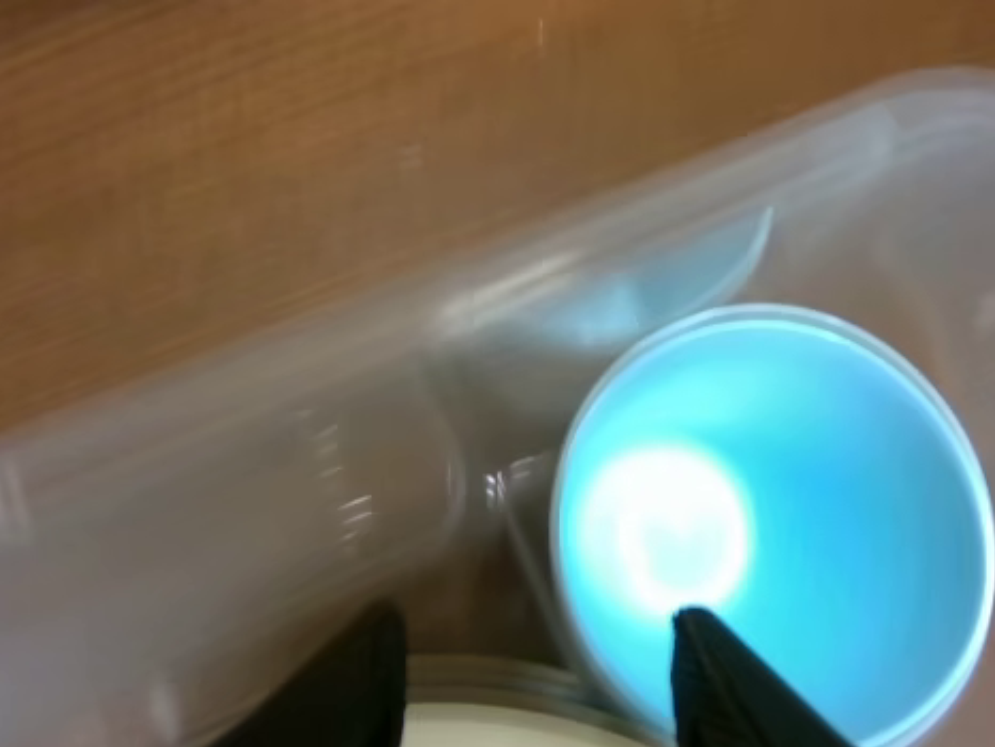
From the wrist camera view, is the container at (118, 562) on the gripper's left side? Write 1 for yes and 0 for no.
1
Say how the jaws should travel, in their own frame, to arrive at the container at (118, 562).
left: 0.122 m, down: 0.060 m and forward: 0.084 m
